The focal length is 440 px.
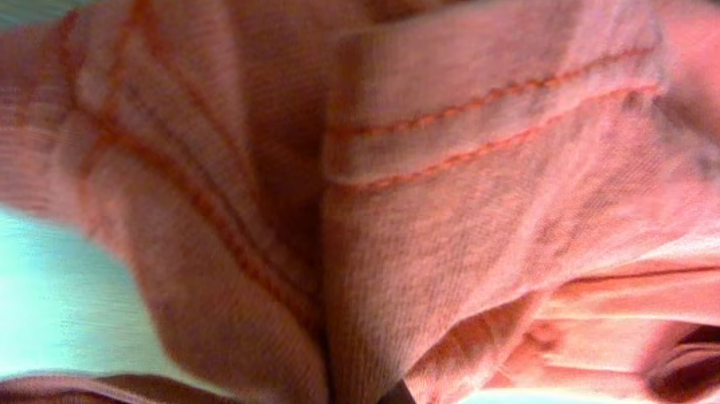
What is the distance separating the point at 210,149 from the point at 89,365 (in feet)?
0.405

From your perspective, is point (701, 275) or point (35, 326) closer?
point (35, 326)

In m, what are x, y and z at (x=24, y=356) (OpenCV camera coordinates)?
(-0.136, 0.063, 0.170)

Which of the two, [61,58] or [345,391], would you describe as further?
[61,58]

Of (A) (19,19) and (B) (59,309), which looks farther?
(B) (59,309)

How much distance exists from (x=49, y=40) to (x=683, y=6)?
195 millimetres

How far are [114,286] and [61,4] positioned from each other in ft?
0.323

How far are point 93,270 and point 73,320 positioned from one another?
0.027 meters

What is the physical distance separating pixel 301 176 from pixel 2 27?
0.295ft

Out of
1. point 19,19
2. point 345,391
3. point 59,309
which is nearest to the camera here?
point 345,391

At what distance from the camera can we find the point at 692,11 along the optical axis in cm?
14.9

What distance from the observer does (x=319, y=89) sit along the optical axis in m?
0.126

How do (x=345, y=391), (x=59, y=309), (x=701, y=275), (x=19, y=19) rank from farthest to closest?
1. (x=701, y=275)
2. (x=59, y=309)
3. (x=19, y=19)
4. (x=345, y=391)

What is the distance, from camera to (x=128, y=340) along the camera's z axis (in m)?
0.175

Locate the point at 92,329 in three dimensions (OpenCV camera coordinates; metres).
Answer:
(-0.107, 0.051, 0.169)

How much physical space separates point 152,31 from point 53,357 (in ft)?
0.470

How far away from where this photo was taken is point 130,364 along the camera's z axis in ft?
0.594

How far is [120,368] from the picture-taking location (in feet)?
0.595

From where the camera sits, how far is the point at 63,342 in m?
0.170

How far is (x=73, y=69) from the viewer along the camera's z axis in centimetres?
11.5

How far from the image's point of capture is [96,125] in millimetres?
118

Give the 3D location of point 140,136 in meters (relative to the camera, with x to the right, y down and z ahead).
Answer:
(-0.062, -0.019, 0.119)

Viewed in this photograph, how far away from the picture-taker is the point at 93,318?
0.545 feet
